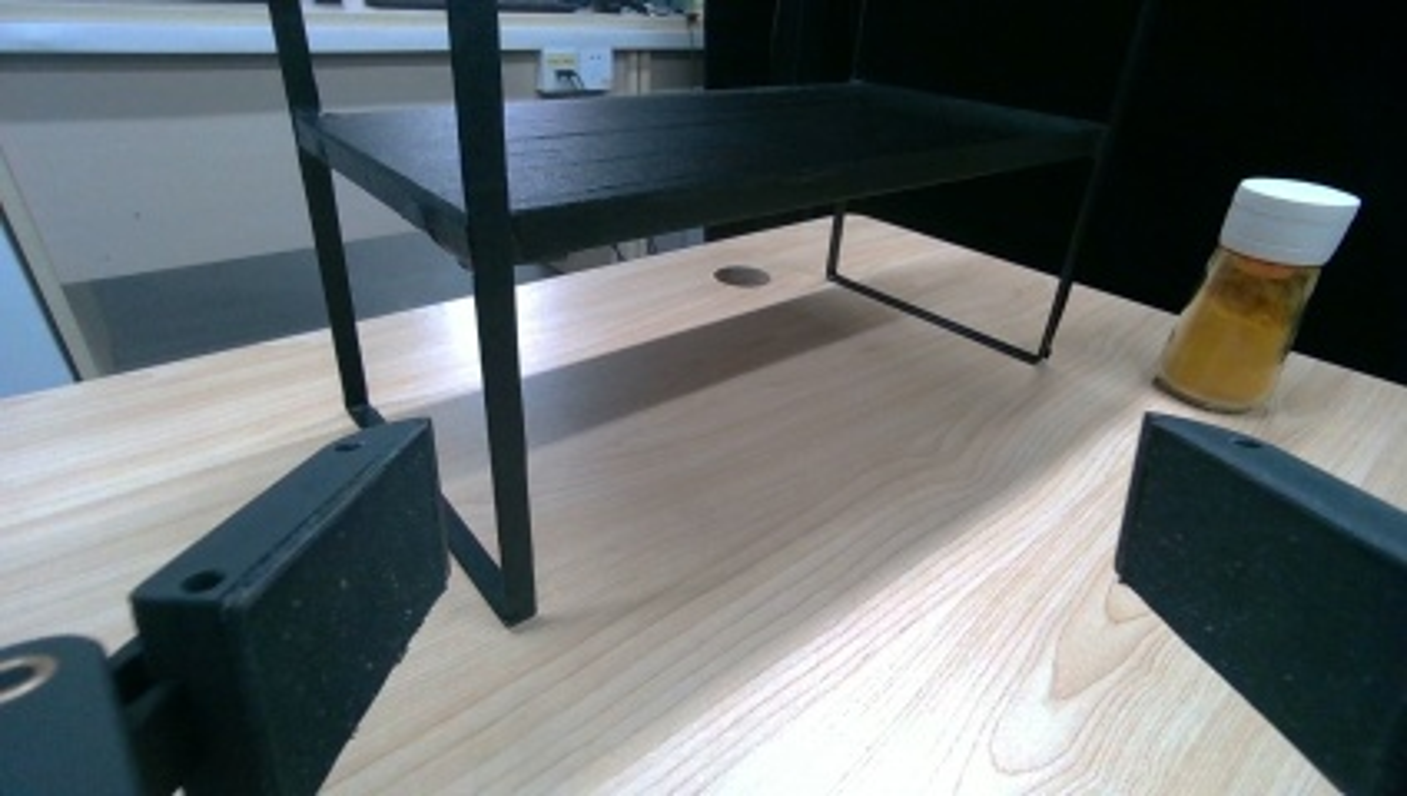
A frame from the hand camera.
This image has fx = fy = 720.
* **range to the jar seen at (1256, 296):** 50.3 centimeters
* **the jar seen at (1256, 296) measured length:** 16.8 centimeters
